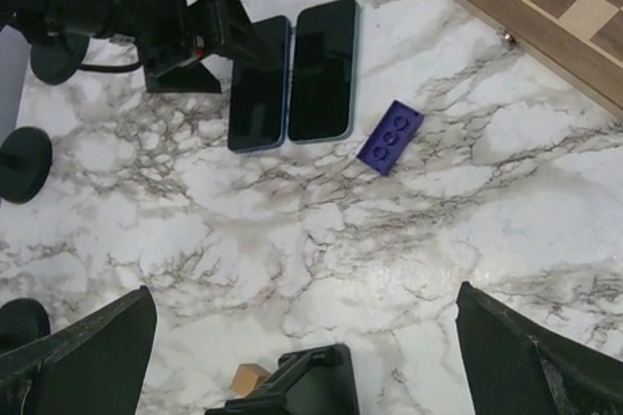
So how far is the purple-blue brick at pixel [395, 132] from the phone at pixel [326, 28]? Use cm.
14.4 cm
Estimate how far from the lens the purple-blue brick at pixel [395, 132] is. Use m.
0.474 m
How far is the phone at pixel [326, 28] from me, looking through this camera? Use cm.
53.3 cm
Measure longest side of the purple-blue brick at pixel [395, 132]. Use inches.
2.5 in
